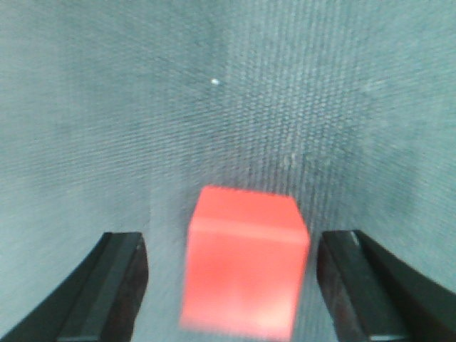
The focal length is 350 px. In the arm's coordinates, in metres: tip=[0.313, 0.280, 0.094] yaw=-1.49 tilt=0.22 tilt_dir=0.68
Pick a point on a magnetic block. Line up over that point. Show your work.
Magnetic block: pixel (245, 271)
Where the gripper would land: (228, 247)
Error right in the image ~ 0.007 m
Error up in the image ~ 0.001 m
Image right, in the arm's axes = (cos(yaw), sin(yaw)) = (cos(-1.49), sin(-1.49)) = (0.081, -0.997)
Image up, in the arm's axes = (-sin(yaw), cos(yaw)) = (0.997, 0.081)
Move = error right * image right + error up * image up = 0.007 * (0.081, -0.997) + 0.001 * (0.997, 0.081) = (0.002, -0.007) m
Target = tip + move = (0.313, 0.280) + (0.002, -0.007) = (0.315, 0.273) m
Length of the move = sqrt(0.002**2 + (-0.007)**2) = 0.007 m
Lined up already (within 0.02 m)? 0.007 < 0.02, so yes
